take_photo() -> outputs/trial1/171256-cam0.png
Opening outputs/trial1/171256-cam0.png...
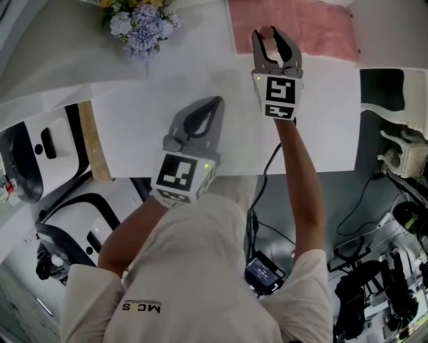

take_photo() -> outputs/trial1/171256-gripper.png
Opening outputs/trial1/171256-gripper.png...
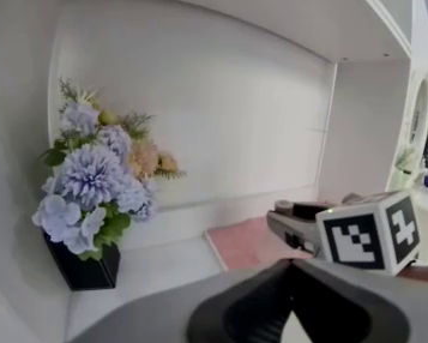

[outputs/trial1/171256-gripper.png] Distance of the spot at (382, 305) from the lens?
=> 3.6 cm
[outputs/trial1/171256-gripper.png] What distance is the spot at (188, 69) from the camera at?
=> 36.5 cm
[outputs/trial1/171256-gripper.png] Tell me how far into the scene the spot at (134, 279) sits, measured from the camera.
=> 34.1 cm
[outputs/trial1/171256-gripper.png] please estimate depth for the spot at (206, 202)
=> 46.3 cm
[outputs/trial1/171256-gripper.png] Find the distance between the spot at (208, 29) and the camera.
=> 34.5 cm
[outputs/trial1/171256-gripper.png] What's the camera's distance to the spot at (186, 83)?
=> 37.2 cm
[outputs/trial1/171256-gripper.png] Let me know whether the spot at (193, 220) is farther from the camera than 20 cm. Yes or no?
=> yes
